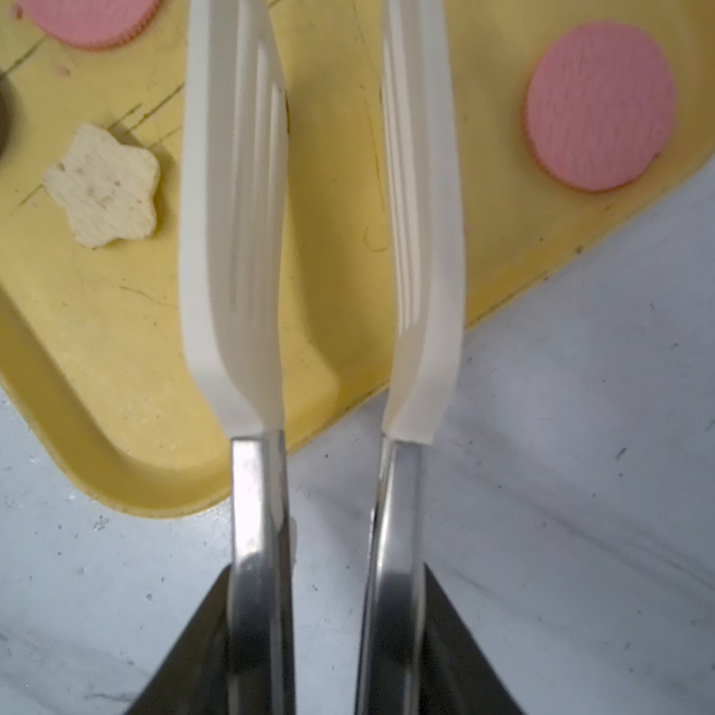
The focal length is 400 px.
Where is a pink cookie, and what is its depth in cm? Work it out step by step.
Position in the image: (600, 95)
Endpoints: (527, 93), (674, 120)
Apparent size = sqrt((674 - 527)**2 + (120 - 93)**2) = 149 px
Physical size ~ 4.3 cm
Depth = focal length * physical size / apparent size = 400 * 4.3 / 149 = 11.5 cm
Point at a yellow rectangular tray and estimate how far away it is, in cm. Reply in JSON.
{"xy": [66, 314], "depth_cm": 12.2}
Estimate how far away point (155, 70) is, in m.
0.12
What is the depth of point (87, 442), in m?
0.12
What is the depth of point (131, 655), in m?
0.14
